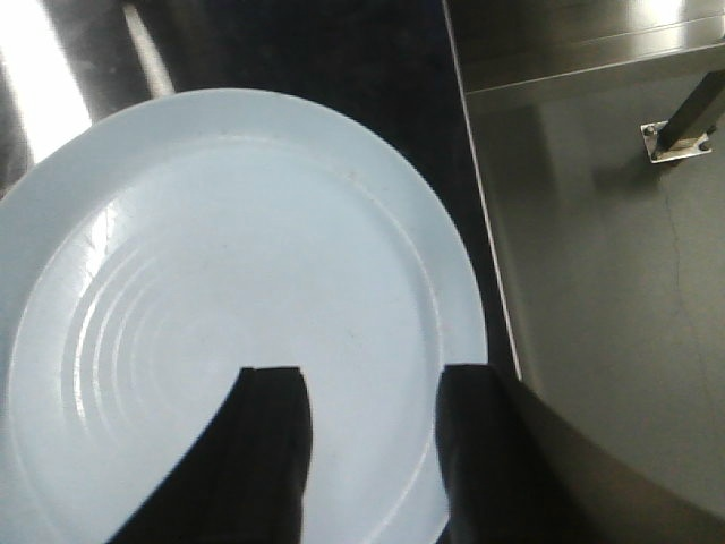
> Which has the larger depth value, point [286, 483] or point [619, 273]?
Point [619, 273].
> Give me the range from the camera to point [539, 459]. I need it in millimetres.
78 mm.
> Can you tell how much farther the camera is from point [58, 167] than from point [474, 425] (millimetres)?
122 mm.
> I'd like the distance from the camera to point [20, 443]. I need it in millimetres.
201 mm.
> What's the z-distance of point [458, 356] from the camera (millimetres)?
185 mm.
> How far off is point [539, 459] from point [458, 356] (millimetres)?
107 mm.
